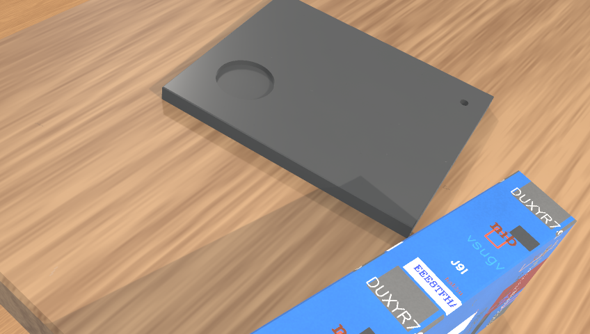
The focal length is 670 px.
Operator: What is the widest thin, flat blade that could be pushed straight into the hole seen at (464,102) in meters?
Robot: Around 0.005 metres.
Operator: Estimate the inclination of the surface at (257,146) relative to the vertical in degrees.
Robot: Around 0°.
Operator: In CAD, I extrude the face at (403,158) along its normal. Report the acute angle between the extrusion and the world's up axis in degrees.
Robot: Around 0°.
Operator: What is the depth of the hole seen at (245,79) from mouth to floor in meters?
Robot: Around 0.003 metres.
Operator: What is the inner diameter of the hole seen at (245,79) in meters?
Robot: Around 0.032 metres.
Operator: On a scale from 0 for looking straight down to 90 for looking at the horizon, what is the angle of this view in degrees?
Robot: Around 43°.
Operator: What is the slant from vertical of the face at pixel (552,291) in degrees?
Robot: Around 90°.
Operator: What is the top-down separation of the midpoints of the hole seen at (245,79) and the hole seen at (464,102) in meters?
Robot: Around 0.124 metres.
